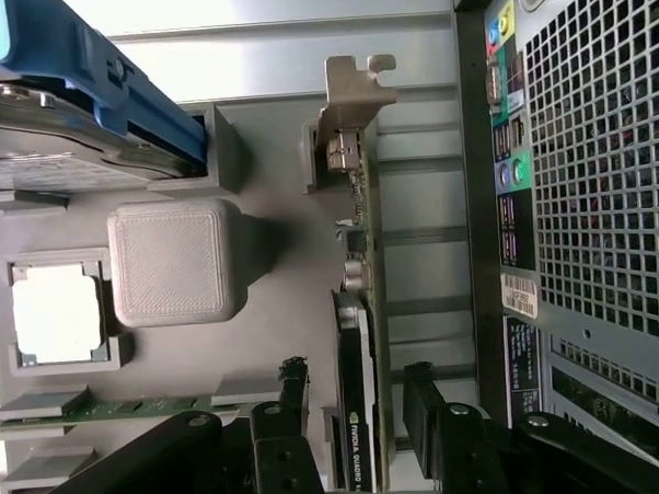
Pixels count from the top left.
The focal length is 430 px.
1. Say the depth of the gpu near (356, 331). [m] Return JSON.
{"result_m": 0.164}
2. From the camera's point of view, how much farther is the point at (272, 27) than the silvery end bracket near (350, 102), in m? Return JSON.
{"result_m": 0.120}
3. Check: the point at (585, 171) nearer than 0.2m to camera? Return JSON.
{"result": true}
